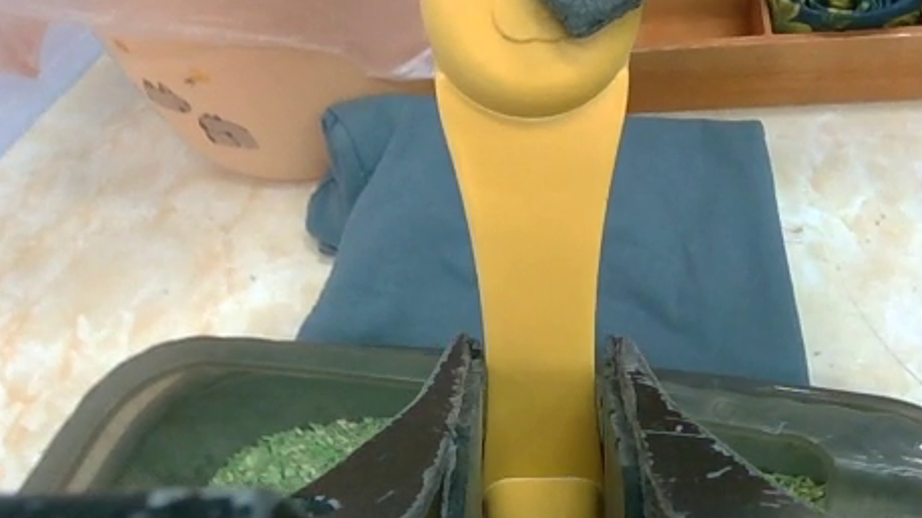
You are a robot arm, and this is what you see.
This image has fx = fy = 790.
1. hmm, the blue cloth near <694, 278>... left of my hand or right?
right
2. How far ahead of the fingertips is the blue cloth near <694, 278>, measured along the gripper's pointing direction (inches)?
6.0 inches
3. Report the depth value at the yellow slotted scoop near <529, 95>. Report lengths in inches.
4.2 inches
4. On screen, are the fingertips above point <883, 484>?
yes
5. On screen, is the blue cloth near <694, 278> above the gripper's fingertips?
yes
